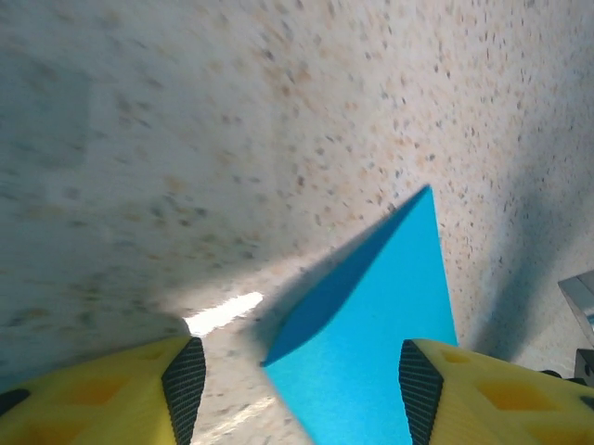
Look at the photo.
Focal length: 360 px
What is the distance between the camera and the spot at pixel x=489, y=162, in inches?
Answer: 7 inches
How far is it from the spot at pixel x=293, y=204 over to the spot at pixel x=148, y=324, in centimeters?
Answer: 5 centimeters
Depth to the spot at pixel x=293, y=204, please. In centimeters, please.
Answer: 10 centimeters
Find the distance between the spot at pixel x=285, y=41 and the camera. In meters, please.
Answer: 0.09 meters
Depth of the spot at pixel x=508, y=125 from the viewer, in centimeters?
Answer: 17 centimeters
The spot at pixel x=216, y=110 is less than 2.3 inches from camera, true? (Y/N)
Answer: N
